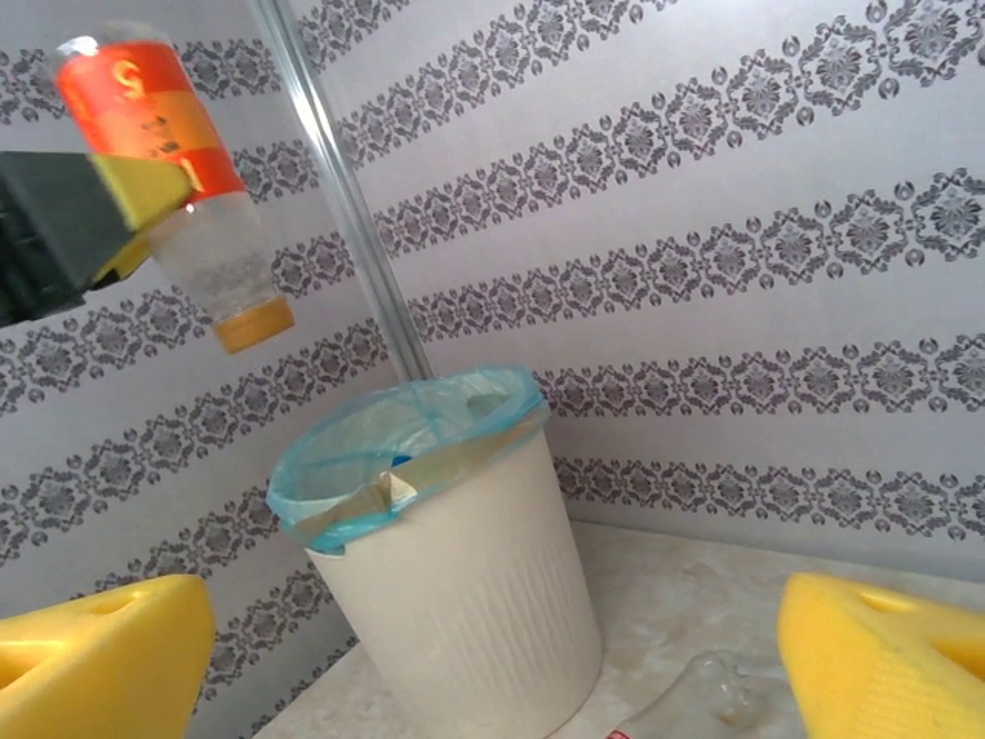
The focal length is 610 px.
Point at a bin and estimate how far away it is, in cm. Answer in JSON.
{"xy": [462, 585], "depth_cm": 48.5}
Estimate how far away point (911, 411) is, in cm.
54.2
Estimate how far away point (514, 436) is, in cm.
49.2
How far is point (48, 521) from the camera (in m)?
0.623
